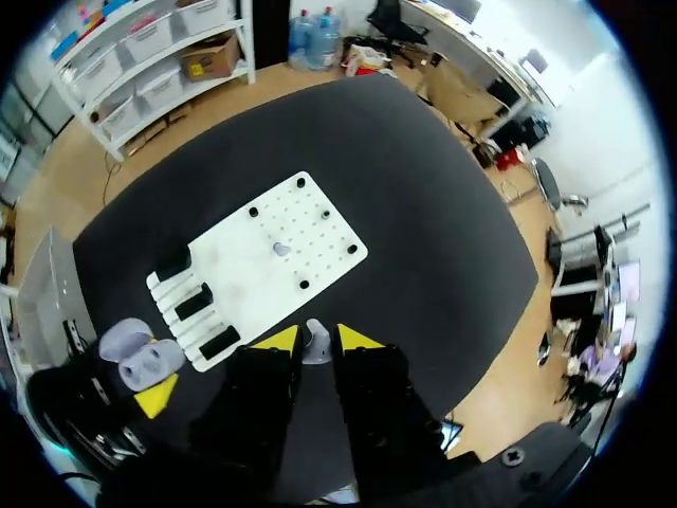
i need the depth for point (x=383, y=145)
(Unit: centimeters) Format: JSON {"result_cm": 36.6}
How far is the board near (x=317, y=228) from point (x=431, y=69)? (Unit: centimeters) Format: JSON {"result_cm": 119.7}
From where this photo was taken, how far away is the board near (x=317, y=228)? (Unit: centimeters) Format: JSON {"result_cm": 30.7}
